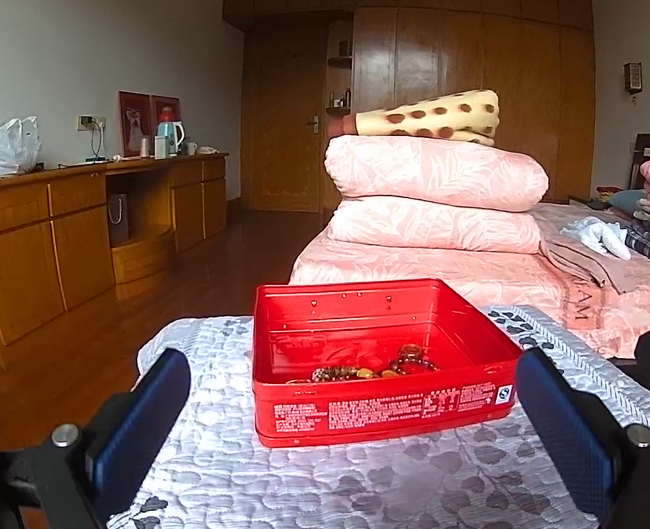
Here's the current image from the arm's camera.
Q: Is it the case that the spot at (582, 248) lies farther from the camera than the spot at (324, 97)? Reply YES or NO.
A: NO
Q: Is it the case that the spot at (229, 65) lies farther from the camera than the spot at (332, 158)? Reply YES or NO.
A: YES
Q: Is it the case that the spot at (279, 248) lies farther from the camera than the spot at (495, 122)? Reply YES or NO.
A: YES
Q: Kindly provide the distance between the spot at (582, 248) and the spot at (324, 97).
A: 3.37 meters
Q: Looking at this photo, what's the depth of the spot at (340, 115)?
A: 3.71 meters
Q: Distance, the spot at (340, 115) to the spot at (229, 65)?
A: 1.31 meters
